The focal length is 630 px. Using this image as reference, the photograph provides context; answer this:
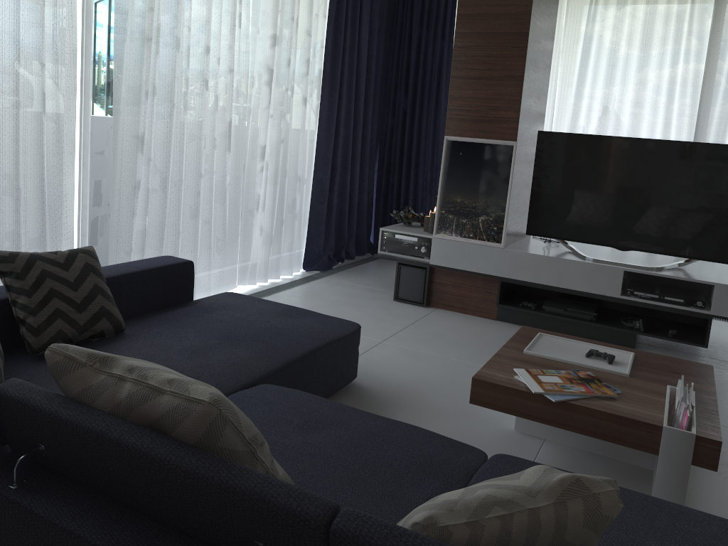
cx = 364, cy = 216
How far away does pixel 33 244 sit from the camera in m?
3.02

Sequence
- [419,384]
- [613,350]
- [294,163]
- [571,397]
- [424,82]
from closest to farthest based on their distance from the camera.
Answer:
[571,397], [613,350], [419,384], [294,163], [424,82]

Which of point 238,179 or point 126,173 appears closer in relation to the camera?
point 126,173

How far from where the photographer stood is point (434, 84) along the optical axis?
576 cm

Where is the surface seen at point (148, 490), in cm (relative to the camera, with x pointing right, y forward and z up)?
(-40, 115, -50)

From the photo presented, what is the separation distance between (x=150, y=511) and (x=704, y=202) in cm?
360

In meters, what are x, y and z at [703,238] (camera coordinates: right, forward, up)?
(2.04, 3.77, -0.13)

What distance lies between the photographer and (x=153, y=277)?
2.86m

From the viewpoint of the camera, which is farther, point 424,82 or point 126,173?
point 424,82

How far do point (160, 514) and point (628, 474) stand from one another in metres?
1.87

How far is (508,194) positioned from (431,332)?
1031 mm

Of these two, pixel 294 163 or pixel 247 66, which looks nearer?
pixel 247 66

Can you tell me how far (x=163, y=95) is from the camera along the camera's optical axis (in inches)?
141

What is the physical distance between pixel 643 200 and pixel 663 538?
2801 millimetres

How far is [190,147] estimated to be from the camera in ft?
12.6

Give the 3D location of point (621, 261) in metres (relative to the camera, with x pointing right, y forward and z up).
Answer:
(1.64, 4.00, -0.29)

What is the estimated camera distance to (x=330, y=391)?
2735 millimetres

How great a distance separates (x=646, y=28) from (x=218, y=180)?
355 cm

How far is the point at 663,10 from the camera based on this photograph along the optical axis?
4995 mm

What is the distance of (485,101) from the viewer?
4151mm

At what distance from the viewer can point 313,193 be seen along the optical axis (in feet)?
16.9

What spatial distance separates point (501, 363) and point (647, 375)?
574 mm

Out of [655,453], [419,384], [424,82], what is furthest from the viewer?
[424,82]
